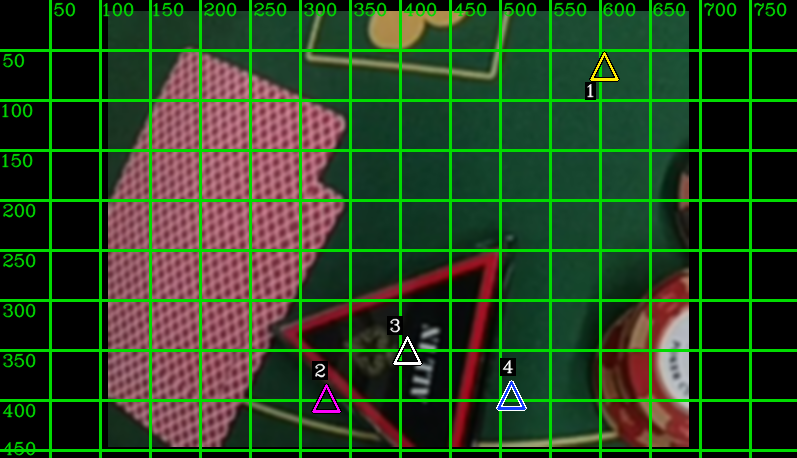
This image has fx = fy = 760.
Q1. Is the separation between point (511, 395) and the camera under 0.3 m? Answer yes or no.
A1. Yes.

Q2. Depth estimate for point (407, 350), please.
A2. 0.187 m.

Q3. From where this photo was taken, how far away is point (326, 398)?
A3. 0.204 m.

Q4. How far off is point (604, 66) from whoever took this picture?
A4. 0.192 m.

